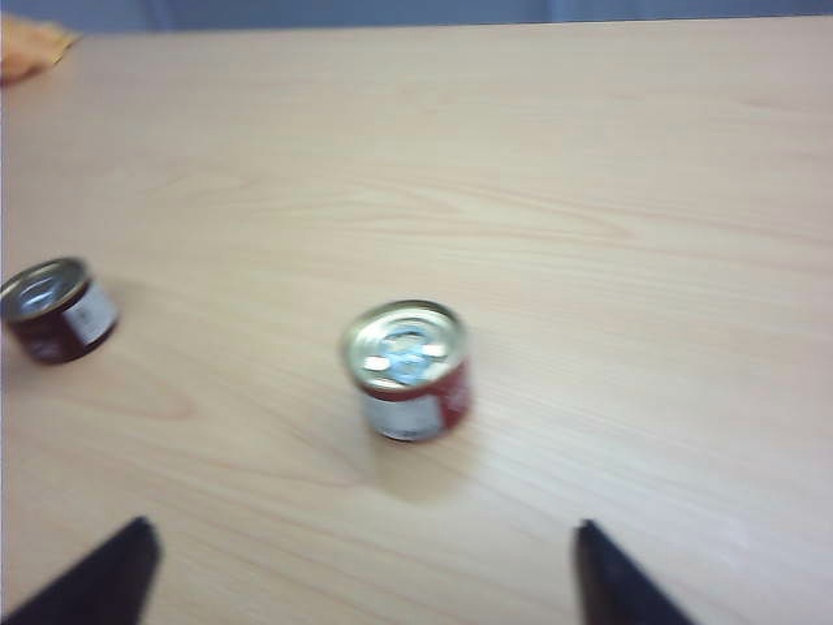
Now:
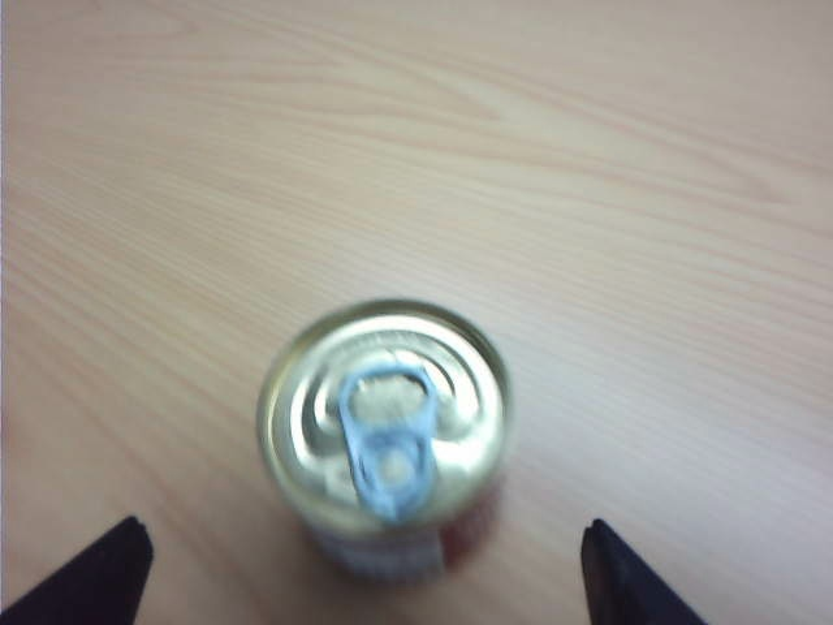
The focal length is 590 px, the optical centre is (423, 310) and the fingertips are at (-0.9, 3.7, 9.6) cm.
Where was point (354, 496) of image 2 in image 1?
[390, 377]
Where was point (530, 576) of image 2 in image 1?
[489, 430]
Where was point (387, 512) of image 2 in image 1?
[405, 380]
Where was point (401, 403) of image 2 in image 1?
[410, 343]
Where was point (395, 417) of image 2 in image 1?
[407, 348]
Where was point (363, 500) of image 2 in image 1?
[394, 377]
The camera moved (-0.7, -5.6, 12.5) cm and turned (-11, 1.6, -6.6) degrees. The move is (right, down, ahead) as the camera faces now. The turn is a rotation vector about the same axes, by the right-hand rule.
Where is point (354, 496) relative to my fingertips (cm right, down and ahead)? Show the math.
Same point in image 1: (390, 377)
Lens distortion: small
With the camera's turn undone = (390, 377) rotated by (11, -1.6, 6.6) degrees = (373, 258)
Disparity in y = 258 − 496 = -238 px
Pixels from centre = 258 − 310 = -52 px
Depth = (focal length × move down − pixels from centre × move ahead) ÷ disparity = (590 × (-5.6) − (-52) × 12.5) ÷ (-238) = (-3304 − (-650)) ÷ (-238) = -2654 ÷ (-238) = 11.2 cm
Right of the camera = (x − centre x) × depth ÷ focal length = (354 − 423) × 11.2 ÷ 590 = -1.3 cm
Down from the camera = (y − centre y) × depth ÷ focal length = (496 − 310) × 11.2 ÷ 590 = 3.5 cm
From the fingertips = (right, down, depth) − fingertips = (-1.3, 3.5, 11.2) − (-0.9, 3.7, 9.6) = (-0.4, -0.2, 1.6) cm
Between the fingers? maybe
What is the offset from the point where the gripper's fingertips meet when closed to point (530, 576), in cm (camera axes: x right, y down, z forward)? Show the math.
Same point in image 1: (489, 430)
Lens distortion: small
With the camera's turn undone = (489, 430) rotated by (11, -1.6, 6.6) degrees = (464, 321)
Disparity in y = 321 − 576 = -255 px
Pixels from centre = 321 − 310 = 11 px
Depth = (focal length × move down − pixels from centre × move ahead) ÷ disparity = (590 × (-5.6) − 11 × 12.5) ÷ (-255) = (-3304 − 137.5) ÷ (-255) = -3441.5 ÷ (-255) = 13.5 cm
Right of the camera = (x − centre x) × depth ÷ focal length = (530 − 423) × 13.5 ÷ 590 = 2.4 cm
Down from the camera = (y − centre y) × depth ÷ focal length = (576 − 310) × 13.5 ÷ 590 = 6.1 cm
From the fingertips = (right, down, depth) − fingertips = (2.4, 6.1, 13.5) − (-0.9, 3.7, 9.6) = (3.3, 2.4, 3.9) cm
Between the fingers? no
